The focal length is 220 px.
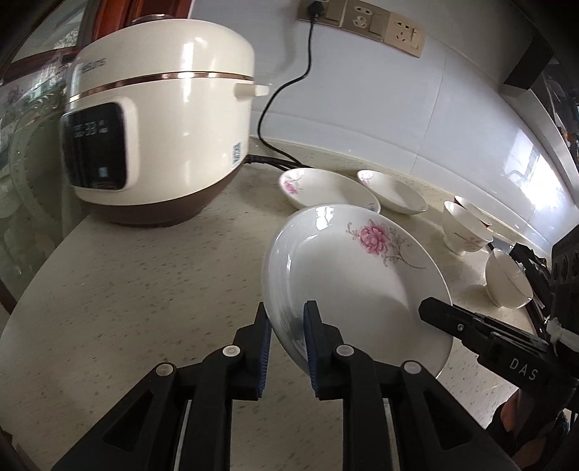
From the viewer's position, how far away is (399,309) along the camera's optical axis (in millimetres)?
153

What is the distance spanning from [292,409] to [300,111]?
0.455 metres

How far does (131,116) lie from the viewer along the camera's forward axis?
0.410 feet

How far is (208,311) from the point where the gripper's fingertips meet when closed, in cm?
6.9

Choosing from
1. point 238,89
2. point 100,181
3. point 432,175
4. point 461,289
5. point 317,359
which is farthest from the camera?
point 432,175

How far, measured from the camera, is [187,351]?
13.4 cm

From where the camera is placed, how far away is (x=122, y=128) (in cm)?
12.3

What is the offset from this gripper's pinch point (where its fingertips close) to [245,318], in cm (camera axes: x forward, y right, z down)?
(3.5, -3.1, 1.6)

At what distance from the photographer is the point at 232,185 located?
319 mm

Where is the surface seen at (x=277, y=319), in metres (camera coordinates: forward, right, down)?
(0.102, -0.004, 0.032)

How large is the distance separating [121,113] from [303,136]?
1.184ft

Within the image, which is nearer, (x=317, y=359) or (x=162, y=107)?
(x=317, y=359)

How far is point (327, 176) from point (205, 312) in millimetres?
293

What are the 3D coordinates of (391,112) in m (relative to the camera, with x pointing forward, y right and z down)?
(0.348, 0.206, -0.275)

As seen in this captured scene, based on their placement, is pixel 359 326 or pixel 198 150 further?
pixel 198 150

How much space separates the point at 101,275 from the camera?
15.6 cm

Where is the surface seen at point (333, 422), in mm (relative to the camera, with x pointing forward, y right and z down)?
(114, 31, 112)

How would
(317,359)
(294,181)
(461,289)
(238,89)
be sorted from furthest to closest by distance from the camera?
(294,181) > (461,289) > (238,89) > (317,359)

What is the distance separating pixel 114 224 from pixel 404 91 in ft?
1.731

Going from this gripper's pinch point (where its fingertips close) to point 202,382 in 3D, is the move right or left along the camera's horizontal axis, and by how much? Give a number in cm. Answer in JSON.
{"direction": "left", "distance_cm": 2.6}

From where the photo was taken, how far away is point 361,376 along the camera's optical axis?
0.200 ft

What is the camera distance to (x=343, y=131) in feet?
1.285

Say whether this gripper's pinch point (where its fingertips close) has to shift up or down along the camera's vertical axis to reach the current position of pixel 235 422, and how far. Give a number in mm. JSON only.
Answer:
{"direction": "down", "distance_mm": 69}

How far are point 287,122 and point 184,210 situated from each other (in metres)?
0.298

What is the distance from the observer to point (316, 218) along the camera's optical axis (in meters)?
0.169

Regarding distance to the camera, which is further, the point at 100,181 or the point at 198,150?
the point at 198,150

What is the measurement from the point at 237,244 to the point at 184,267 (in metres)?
0.060
